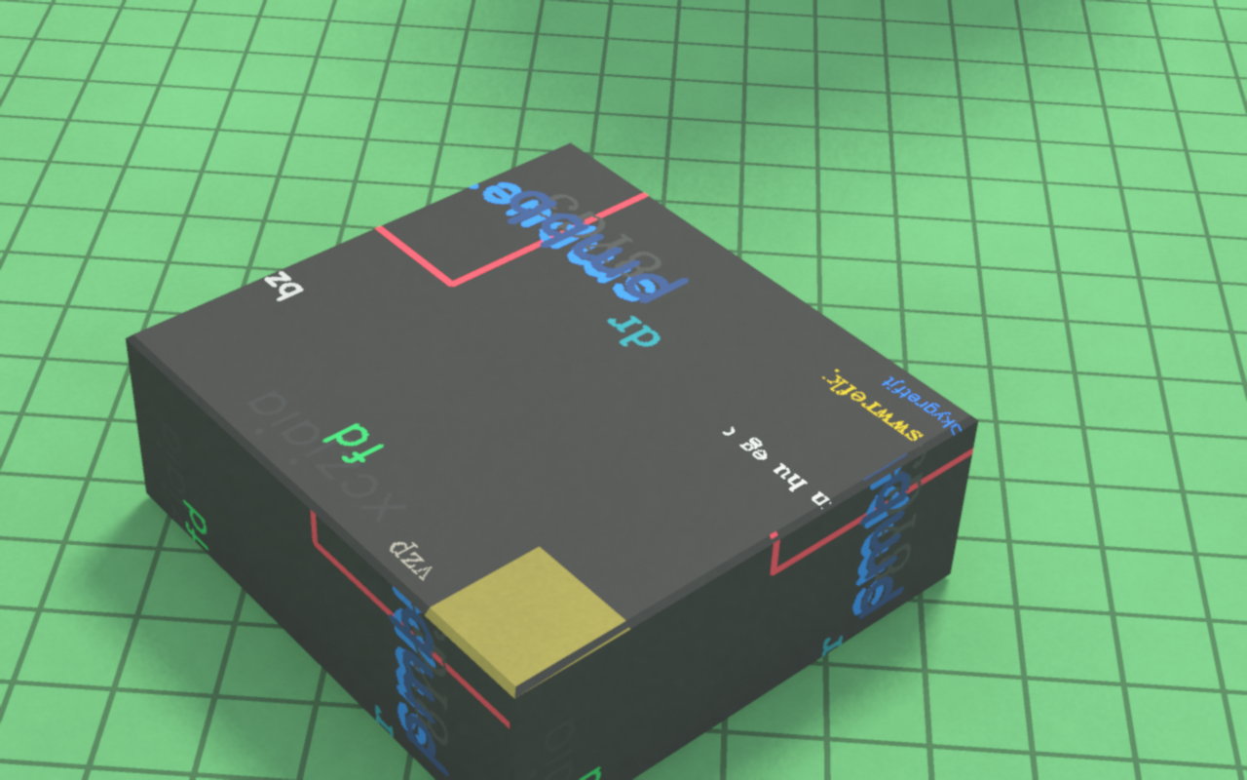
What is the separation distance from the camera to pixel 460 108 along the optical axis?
0.399m

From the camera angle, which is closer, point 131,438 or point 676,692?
point 676,692

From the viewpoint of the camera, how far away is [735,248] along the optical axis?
1.211ft

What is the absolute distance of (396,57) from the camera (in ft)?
1.352

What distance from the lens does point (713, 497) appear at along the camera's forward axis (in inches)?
10.89

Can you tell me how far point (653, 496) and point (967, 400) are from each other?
0.268 ft

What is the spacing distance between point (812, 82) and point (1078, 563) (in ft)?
0.428

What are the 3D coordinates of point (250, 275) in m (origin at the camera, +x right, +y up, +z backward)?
(-0.060, 0.019, -0.358)

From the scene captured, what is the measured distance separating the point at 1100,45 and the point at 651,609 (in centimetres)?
20.8

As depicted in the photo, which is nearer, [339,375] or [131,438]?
[339,375]

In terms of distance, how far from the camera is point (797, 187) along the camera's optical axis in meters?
0.384

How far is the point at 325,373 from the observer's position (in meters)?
0.293

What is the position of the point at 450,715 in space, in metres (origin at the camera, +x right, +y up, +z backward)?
(-0.021, -0.039, -0.266)

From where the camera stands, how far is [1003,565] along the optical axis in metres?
0.312

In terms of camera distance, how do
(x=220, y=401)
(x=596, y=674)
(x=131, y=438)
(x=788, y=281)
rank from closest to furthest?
(x=596, y=674), (x=220, y=401), (x=131, y=438), (x=788, y=281)

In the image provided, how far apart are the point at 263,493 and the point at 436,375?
2.8 cm

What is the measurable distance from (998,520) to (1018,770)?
0.047m

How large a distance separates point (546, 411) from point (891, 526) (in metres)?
0.048

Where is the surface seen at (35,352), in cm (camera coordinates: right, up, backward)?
(-9.1, 0.6, -34.1)

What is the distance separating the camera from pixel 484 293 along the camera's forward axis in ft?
1.008

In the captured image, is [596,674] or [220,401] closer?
[596,674]

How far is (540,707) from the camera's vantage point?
0.255 m

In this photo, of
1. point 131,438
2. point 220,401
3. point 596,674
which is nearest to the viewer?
point 596,674
